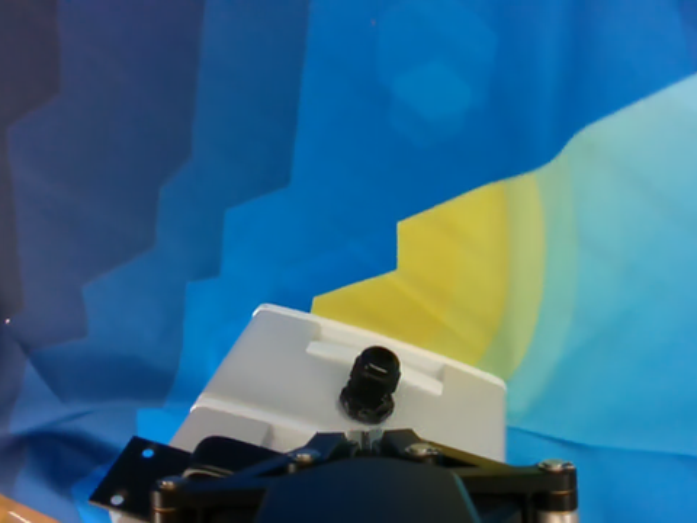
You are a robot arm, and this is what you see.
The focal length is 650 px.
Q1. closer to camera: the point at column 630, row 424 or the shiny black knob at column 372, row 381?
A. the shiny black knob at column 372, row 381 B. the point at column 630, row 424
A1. A

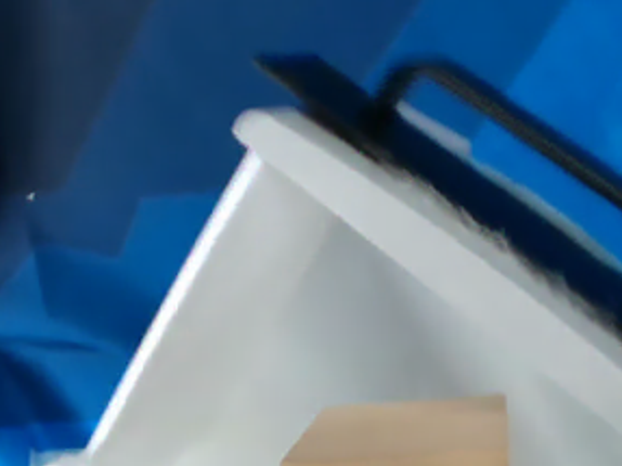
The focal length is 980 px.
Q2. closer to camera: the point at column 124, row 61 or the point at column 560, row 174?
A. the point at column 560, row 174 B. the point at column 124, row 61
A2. A

